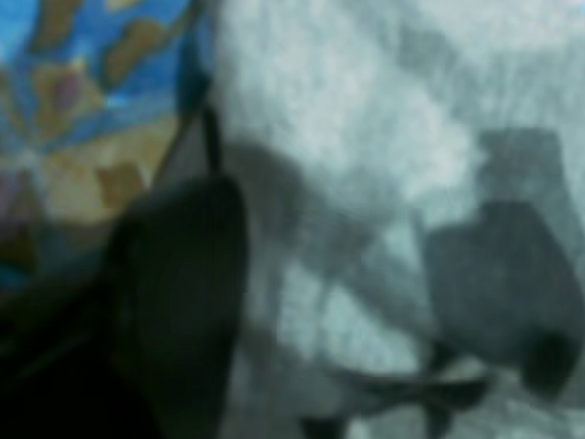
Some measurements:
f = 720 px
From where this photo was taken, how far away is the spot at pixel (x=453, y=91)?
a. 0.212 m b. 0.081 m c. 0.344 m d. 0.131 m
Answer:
d
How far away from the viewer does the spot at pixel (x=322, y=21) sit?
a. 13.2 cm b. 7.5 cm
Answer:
a
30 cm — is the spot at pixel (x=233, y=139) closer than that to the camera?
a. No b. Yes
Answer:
b
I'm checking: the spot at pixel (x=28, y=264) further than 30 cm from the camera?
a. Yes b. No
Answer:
b
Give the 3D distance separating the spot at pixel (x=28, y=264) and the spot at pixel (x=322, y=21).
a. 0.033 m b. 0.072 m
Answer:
b
